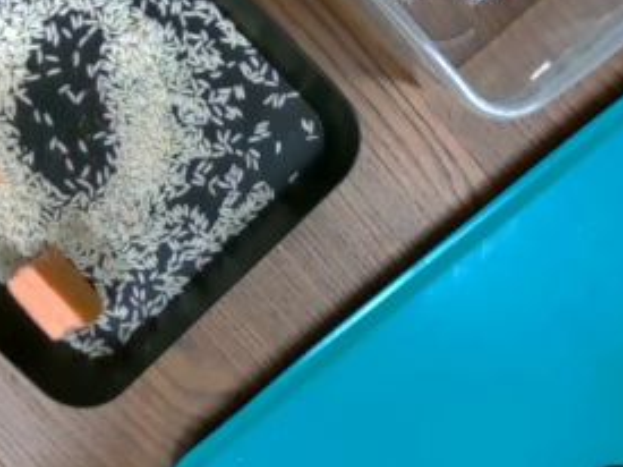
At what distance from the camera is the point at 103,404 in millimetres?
365

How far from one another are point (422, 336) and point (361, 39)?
0.148 meters

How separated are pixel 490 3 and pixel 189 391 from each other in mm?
237

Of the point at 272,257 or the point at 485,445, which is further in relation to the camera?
the point at 485,445

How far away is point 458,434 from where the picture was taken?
38.7 cm

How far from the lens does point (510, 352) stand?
1.254ft

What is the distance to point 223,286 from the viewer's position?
0.347m

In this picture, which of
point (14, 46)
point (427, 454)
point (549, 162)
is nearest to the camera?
point (14, 46)

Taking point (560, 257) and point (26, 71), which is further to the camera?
point (560, 257)

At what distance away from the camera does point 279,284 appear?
0.365 m

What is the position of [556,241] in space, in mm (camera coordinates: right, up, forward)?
(119, -4, 375)

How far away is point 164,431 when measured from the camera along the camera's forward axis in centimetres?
37.1

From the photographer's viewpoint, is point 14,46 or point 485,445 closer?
point 14,46

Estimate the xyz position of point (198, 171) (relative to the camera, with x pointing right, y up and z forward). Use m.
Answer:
(-0.055, 0.030, 0.348)

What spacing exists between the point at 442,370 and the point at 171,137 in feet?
0.586

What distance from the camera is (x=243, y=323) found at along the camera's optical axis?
0.366 m

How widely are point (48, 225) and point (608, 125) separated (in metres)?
0.269

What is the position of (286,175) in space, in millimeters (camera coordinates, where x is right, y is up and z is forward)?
(-13, 28, 354)

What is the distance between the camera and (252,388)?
373mm

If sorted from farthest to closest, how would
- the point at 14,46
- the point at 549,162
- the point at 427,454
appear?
the point at 427,454 → the point at 549,162 → the point at 14,46

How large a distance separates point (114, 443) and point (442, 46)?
10.00 inches

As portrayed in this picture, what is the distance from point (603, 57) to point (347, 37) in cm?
12.5

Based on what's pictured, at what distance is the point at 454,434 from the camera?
1.268 feet
